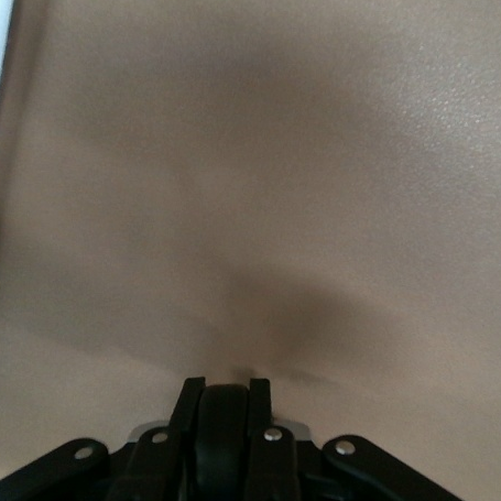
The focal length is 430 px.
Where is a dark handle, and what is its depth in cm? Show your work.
Location: (225, 423)
Edges: (193, 445), (245, 448)
Apparent size = sqrt((245 - 193)**2 + (448 - 445)**2) = 52 px
Actual size ~ 1.5 cm
Distance = focal length * actual size / apparent size = 430 * 1.5 / 52 = 12.4 cm
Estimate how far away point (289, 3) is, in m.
0.13
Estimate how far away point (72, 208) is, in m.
0.16
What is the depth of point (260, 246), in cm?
15.4
